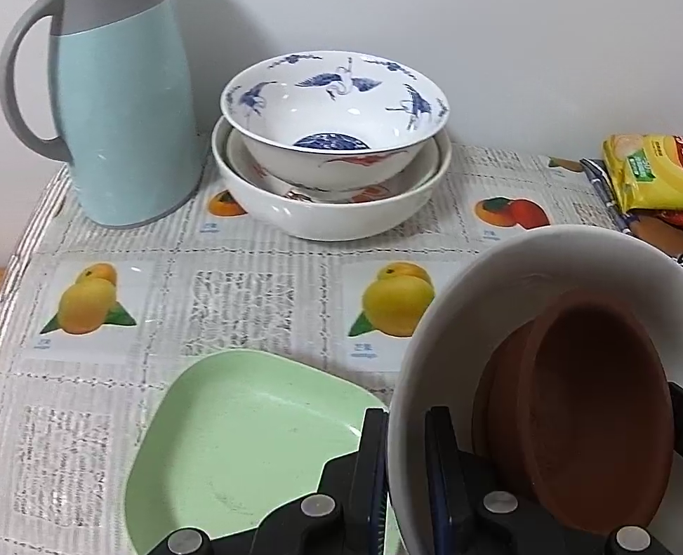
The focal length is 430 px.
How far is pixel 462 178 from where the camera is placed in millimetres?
422

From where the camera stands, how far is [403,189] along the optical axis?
12.77 inches

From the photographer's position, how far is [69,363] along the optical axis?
10.34 inches

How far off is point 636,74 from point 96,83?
555 millimetres

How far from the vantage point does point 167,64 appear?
0.922 feet

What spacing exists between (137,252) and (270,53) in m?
0.225

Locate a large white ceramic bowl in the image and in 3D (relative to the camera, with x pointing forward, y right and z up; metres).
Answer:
(552, 272), at (0.114, 0.061, 0.002)

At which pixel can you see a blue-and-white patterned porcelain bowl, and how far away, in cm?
(335, 111), 39.2 cm

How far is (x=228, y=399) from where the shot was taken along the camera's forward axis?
9.52 inches

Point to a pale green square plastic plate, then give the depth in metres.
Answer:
(244,455), 0.227 metres

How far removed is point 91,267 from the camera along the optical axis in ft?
1.033

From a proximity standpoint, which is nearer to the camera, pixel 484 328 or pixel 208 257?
pixel 484 328

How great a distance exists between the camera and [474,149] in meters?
0.461

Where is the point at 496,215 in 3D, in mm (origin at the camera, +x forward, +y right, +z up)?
(388, 145, 61)

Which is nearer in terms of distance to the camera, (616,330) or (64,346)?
(616,330)

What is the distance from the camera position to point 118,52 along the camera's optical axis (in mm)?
242

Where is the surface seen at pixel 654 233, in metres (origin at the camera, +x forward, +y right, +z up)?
(0.391, 0.348, 0.057)

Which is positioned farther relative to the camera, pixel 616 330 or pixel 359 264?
pixel 359 264

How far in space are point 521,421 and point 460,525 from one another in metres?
0.027

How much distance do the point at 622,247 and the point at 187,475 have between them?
234 millimetres
